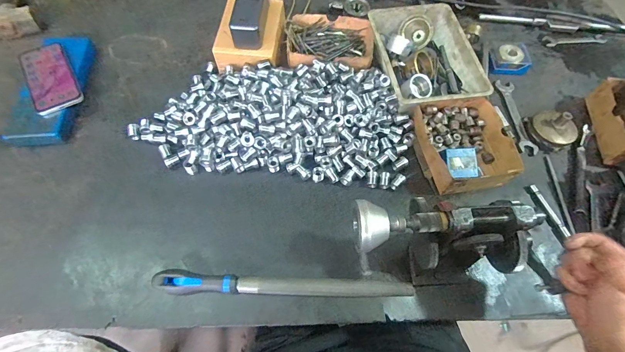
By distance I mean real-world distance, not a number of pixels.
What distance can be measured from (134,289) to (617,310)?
571mm

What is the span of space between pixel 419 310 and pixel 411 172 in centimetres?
21.9

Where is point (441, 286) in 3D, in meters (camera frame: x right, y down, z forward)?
(0.187, 0.161, 0.445)

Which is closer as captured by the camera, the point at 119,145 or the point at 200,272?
the point at 200,272

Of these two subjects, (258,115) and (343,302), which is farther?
(258,115)

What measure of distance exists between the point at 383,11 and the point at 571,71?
0.436 meters

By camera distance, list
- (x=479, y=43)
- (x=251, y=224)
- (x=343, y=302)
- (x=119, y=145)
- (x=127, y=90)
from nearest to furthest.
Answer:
(x=343, y=302), (x=251, y=224), (x=119, y=145), (x=127, y=90), (x=479, y=43)

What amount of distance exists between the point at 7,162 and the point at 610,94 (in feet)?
3.547

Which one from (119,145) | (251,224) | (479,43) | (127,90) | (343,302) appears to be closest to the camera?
(343,302)

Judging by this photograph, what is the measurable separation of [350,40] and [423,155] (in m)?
0.293

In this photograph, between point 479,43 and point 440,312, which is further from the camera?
point 479,43

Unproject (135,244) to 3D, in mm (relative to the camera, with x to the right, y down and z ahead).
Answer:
(-271, 104, 470)

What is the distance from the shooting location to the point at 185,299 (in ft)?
1.401

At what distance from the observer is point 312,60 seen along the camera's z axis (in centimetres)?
59.1

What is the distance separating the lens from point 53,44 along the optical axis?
1.961 feet

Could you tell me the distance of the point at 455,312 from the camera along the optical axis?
43.6 cm

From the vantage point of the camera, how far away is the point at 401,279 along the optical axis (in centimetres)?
44.8

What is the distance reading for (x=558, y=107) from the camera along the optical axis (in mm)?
611

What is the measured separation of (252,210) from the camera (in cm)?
50.0

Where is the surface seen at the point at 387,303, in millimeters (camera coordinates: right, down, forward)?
(107, 181, 435)

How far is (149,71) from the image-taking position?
0.631 m

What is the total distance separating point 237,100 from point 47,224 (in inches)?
13.97

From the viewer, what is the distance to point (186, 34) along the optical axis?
689 mm
